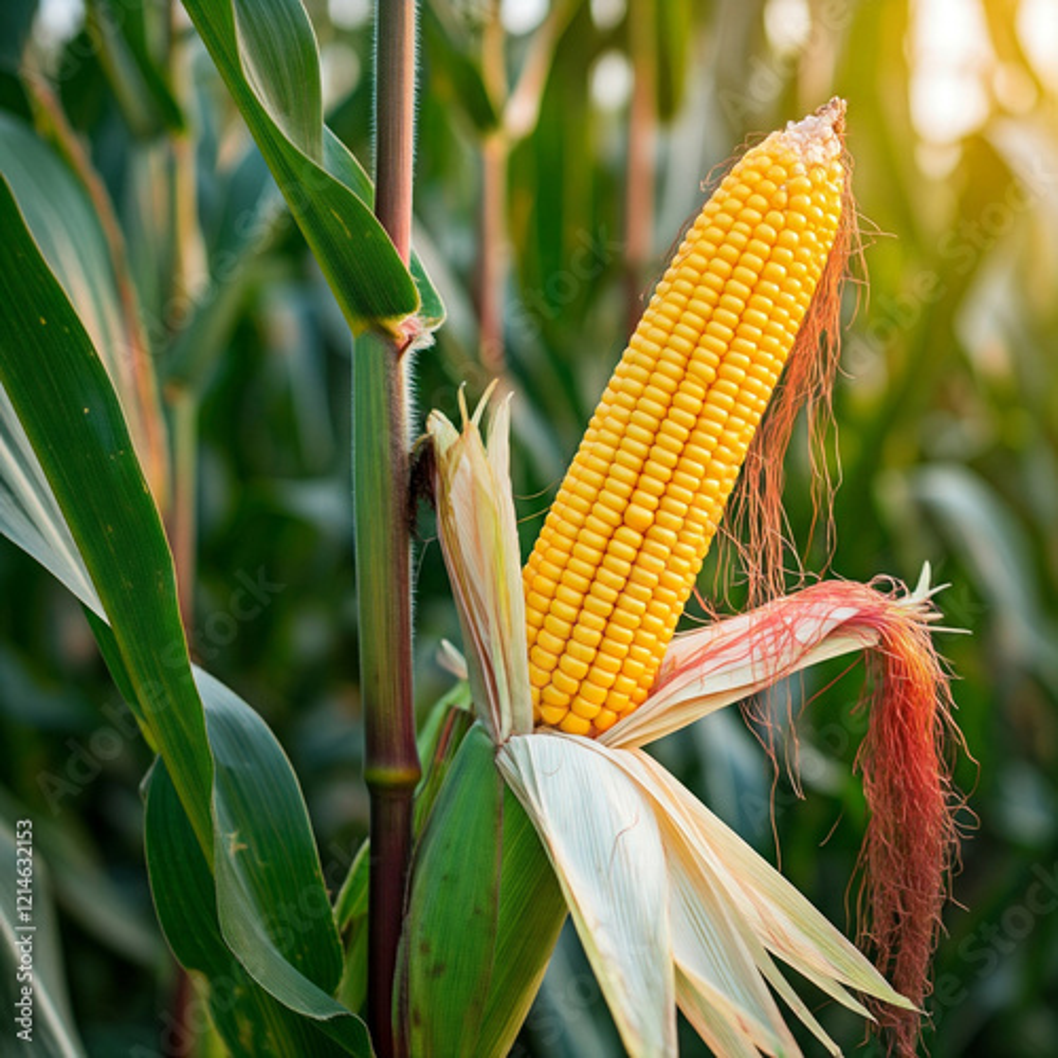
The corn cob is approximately 3.9 centimetres in width.
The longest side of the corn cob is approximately 18.4 centimetres.
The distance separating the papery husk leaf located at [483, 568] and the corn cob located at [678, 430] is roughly 6.4 centimetres.
